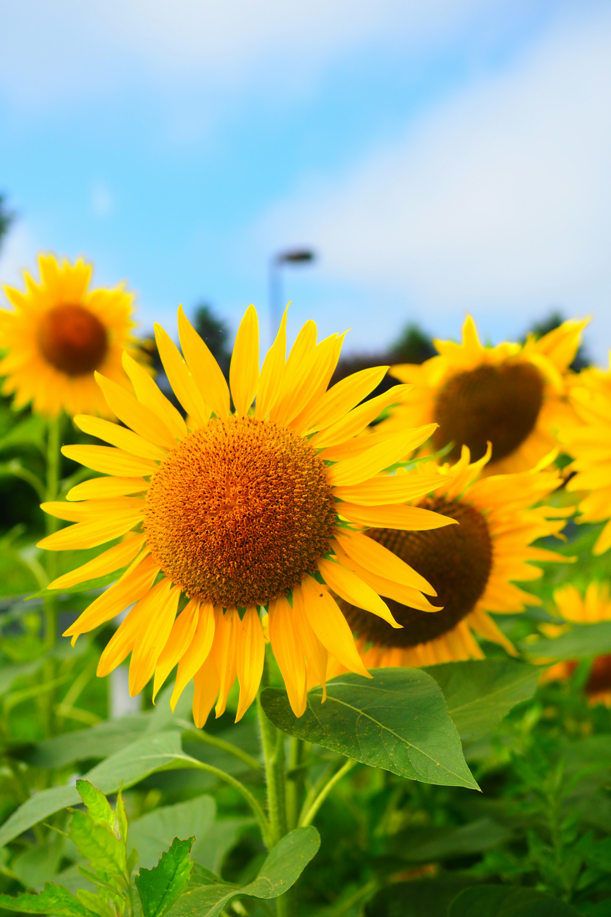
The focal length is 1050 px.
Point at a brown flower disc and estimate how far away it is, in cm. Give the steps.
Position in the image: (239, 511)
Endpoints: (166, 573), (312, 450)
Size in pixels = sqrt((312 - 166)^2 + (573 - 450)^2) = 191 px
Real size: about 10.5 cm
Depth = focal length * real size / size in pixels = 1050 * 10.5 / 191 = 57.7 cm
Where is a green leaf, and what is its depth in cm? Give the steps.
Position in the image: (380, 723)
Endpoints: (263, 692), (461, 747)
Size in pixels = sqrt((461 - 263)^2 + (747 - 692)^2) = 205 px
Real size: about 10.6 cm
Depth = focal length * real size / size in pixels = 1050 * 10.6 / 205 = 54.3 cm
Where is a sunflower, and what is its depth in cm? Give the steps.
Position in the image: (241, 515)
Endpoints: (153, 688), (332, 336)
Size in pixels = sqrt((332 - 153)^2 + (688 - 336)^2) = 395 px
Real size: about 21.9 cm
Depth = focal length * real size / size in pixels = 1050 * 21.9 / 395 = 58.2 cm
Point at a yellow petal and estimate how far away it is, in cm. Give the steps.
Position in the image: (288, 652)
Endpoints: (278, 597), (300, 715)
Size in pixels = sqrt((300 - 278)^2 + (715 - 597)^2) = 120 px
Real size: about 6.5 cm
Depth = focal length * real size / size in pixels = 1050 * 6.5 / 120 = 56.9 cm
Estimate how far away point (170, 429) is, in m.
0.603
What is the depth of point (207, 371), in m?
0.599
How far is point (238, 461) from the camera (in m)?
0.580
